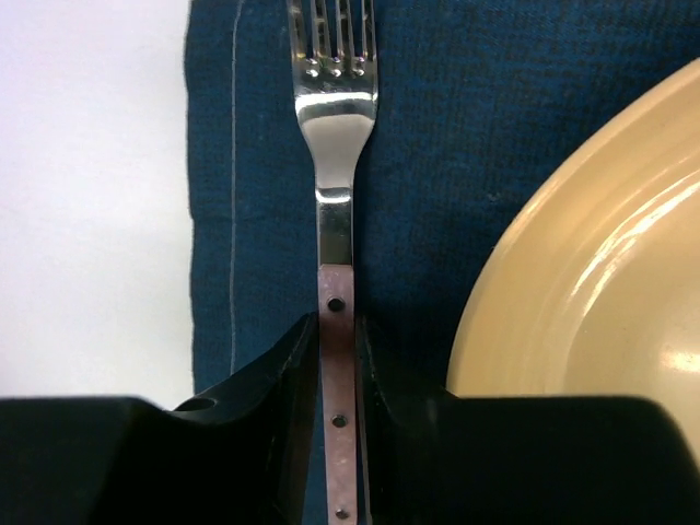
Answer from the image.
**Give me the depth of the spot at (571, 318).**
12.1 cm.

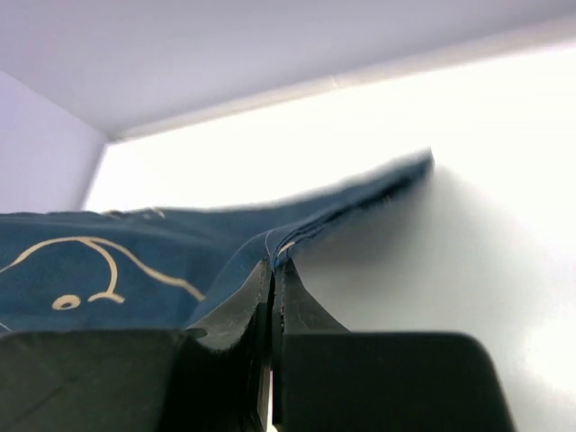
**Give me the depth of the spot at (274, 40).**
52.3 cm.

